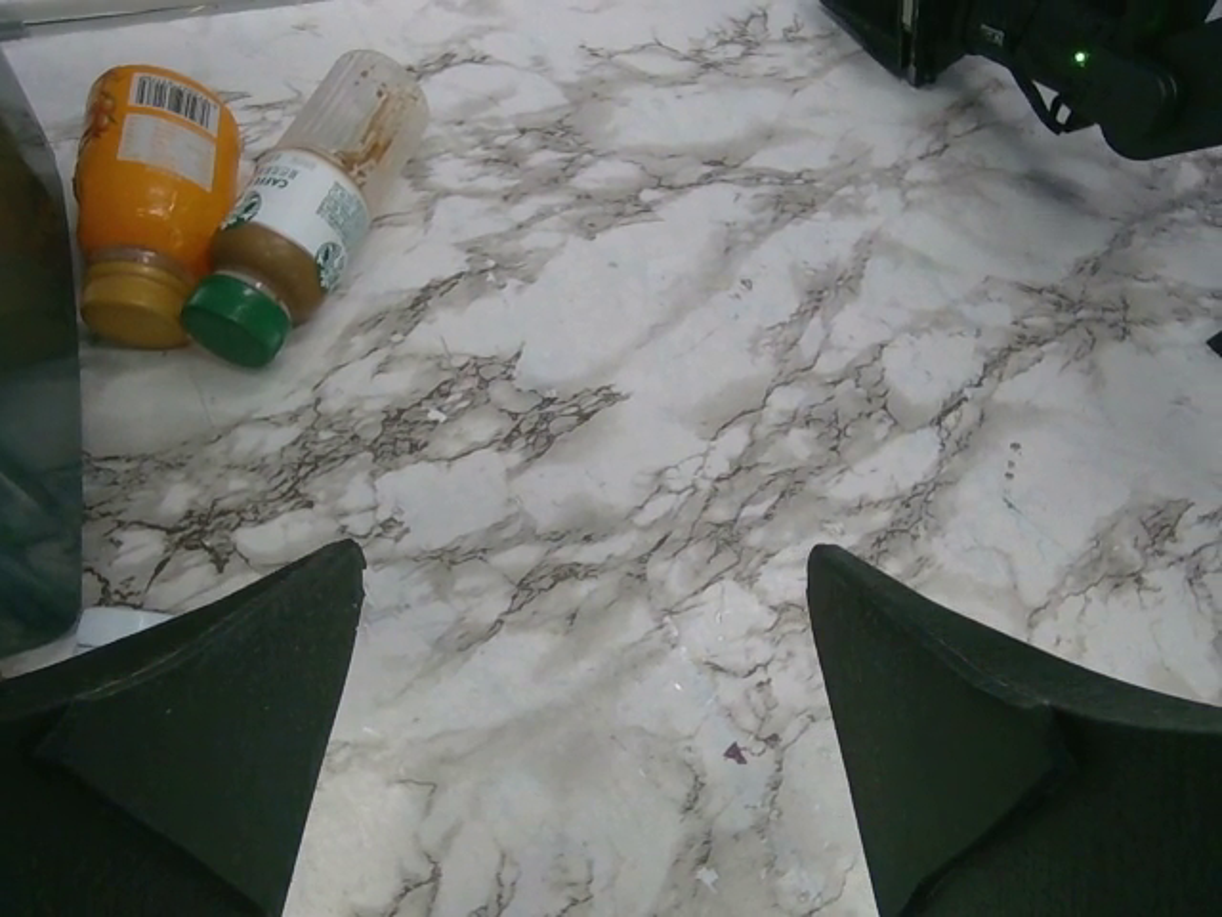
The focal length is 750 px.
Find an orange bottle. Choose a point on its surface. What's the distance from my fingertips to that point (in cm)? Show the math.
Where the fingertips would meet: pixel (583, 562), depth ≈ 14.9 cm
Orange bottle: pixel (155, 182), depth ≈ 31.1 cm
Forward = object depth - fingertip depth = 31.1 - 14.9 = 16.2 cm
Right of the fingertips ≈ -18.8 cm
Down from the fingertips ≈ -13.9 cm
Straight-line distance = √(forward² + right² + down²) = √(16.2² + (-18.8)² + (-13.9)²) = 28.4 cm
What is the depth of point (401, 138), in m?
0.373
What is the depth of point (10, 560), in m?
0.223
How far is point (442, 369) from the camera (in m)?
0.358
